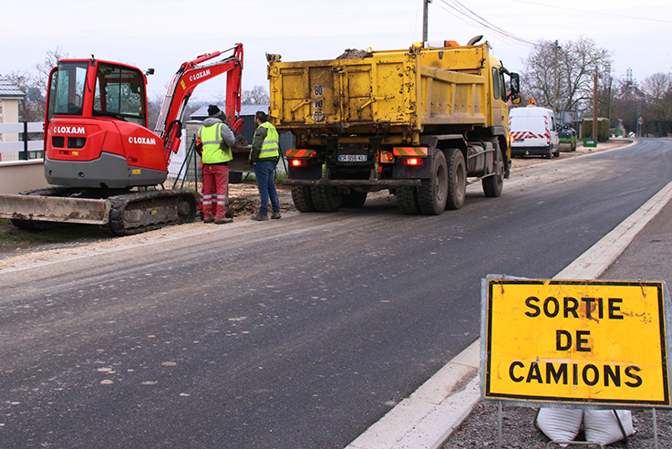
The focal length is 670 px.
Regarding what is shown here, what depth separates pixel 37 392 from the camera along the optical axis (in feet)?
13.4

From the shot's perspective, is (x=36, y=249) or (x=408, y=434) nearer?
(x=408, y=434)

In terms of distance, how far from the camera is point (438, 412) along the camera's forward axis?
3.85 m

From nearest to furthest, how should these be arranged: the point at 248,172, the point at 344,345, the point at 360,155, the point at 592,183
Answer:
the point at 344,345, the point at 360,155, the point at 248,172, the point at 592,183

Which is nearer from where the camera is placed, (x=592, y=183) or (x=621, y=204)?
(x=621, y=204)

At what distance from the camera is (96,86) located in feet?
33.0

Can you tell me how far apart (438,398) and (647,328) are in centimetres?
128

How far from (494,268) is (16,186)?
888cm

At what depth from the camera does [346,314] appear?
580cm

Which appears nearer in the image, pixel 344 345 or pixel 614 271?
pixel 344 345

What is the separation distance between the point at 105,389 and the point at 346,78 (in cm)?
789

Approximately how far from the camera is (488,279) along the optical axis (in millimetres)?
3590

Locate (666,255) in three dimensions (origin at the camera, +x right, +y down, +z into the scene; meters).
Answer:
(3.94, 0.38, 8.02)

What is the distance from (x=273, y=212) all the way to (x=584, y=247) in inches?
209

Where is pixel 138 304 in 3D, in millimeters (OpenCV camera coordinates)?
(-1782, 719, 6051)

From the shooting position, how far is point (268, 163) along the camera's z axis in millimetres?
11617

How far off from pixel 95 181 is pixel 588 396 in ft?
27.5

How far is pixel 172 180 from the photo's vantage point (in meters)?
18.3

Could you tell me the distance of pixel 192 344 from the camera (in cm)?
498

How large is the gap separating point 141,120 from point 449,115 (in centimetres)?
552

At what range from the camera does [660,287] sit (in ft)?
11.1

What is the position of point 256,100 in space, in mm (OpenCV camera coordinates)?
(-6860, -10684, 58094)

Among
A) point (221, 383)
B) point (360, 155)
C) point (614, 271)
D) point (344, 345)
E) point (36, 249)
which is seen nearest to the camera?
point (221, 383)
